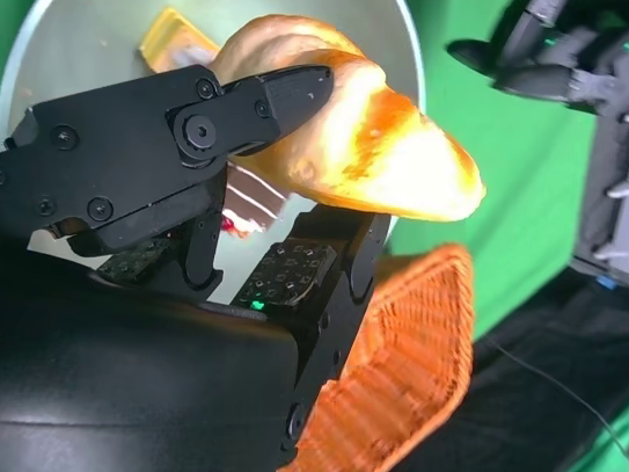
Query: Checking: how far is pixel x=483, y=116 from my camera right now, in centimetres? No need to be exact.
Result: 42 cm
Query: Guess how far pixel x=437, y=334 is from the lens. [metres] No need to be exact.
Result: 0.39 m
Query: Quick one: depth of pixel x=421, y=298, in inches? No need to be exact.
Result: 15 in
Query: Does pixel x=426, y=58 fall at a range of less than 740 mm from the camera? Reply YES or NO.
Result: YES
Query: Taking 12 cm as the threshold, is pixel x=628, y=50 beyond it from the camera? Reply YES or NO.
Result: YES
